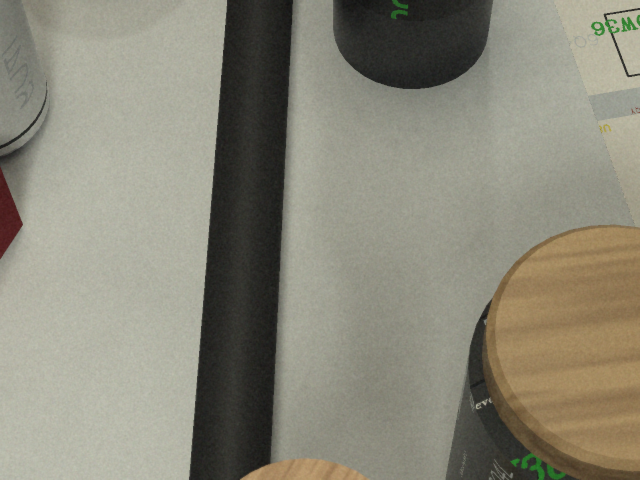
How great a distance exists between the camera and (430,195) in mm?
490

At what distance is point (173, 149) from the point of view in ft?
1.646

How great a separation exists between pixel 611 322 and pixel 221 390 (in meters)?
0.142

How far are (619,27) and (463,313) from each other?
14.0 cm

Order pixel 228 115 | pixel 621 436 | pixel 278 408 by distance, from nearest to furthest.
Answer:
1. pixel 621 436
2. pixel 278 408
3. pixel 228 115

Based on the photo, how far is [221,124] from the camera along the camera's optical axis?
0.483 m

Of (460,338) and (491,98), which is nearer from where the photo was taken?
(460,338)

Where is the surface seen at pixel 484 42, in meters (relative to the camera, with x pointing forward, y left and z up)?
(0.518, -0.062, 0.075)

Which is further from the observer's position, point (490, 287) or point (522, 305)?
point (490, 287)

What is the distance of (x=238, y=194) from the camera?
461 mm

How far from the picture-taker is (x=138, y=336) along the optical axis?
464mm

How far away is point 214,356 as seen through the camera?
0.433m

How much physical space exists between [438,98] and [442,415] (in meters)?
0.128

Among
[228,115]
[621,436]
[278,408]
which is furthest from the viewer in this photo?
[228,115]

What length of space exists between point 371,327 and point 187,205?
81 mm

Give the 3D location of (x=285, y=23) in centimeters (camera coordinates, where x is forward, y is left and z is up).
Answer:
(50.6, 1.3, 8.0)

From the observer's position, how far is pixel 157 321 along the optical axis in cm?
46.6

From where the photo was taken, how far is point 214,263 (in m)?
0.452

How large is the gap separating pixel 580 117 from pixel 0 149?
0.212 meters

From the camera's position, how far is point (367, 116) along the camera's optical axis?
1.666ft

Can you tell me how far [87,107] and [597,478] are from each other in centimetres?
26.7

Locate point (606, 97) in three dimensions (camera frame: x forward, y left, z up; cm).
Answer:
(51.0, -10.7, 5.3)

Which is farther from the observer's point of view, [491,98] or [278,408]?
[491,98]
